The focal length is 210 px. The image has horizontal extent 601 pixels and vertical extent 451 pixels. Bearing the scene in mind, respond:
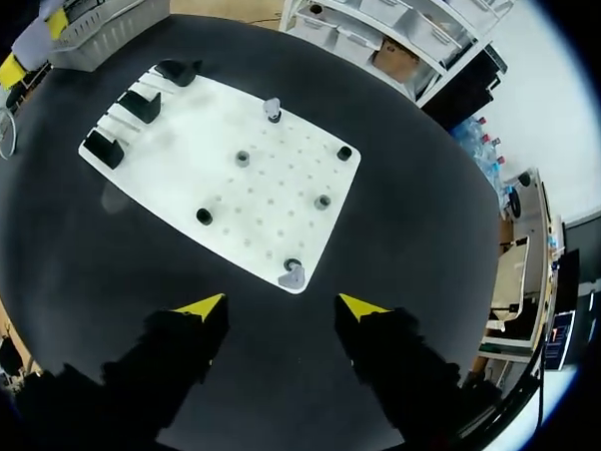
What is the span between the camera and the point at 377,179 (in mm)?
221

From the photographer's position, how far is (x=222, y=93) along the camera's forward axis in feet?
0.616

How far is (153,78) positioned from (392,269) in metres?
0.368

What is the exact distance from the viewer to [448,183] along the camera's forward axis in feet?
0.859

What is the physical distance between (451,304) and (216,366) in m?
0.295

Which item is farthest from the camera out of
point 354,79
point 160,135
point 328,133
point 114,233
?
point 354,79

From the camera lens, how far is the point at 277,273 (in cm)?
16.8

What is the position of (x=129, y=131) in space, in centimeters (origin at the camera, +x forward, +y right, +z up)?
(15.2, -18.1, 10.1)

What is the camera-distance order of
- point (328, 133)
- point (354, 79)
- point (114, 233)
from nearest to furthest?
1. point (114, 233)
2. point (328, 133)
3. point (354, 79)

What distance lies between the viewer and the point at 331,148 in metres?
0.206

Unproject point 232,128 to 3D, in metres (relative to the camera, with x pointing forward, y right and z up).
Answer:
(0.182, -0.066, 0.095)

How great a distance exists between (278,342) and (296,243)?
0.089m

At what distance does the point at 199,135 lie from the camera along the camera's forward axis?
17.2 cm

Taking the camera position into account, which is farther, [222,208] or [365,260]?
[365,260]

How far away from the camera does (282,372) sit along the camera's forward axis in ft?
0.515

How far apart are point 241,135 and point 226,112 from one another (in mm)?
35

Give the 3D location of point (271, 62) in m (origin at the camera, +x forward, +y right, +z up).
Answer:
(0.223, -0.037, 0.223)

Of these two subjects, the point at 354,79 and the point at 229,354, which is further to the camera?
the point at 354,79

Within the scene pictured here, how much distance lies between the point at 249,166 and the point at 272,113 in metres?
0.053

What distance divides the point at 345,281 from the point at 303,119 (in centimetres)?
17.6

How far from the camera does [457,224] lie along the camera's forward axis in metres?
0.251

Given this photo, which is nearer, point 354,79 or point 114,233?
point 114,233

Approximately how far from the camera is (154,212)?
0.493ft
